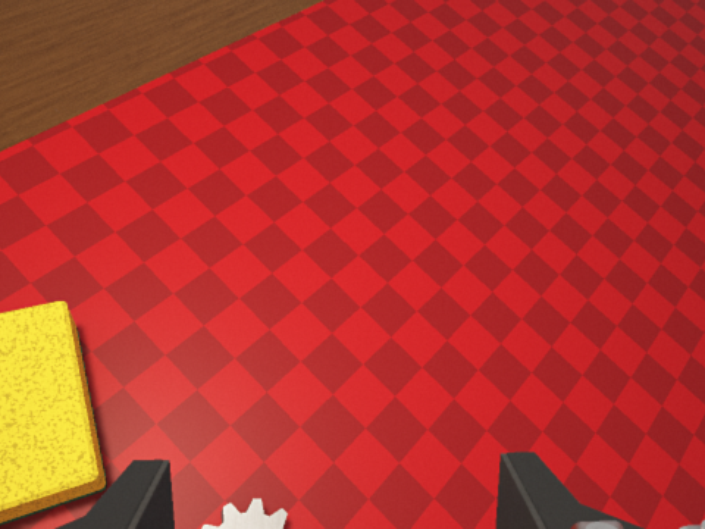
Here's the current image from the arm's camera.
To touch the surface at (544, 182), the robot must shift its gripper 173mm to the right, 22mm up and 389mm forward.
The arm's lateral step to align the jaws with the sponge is 149mm to the left.
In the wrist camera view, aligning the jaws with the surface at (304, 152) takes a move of 23mm to the left and 48mm up.
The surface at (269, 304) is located 272mm from the end effector's fingertips.
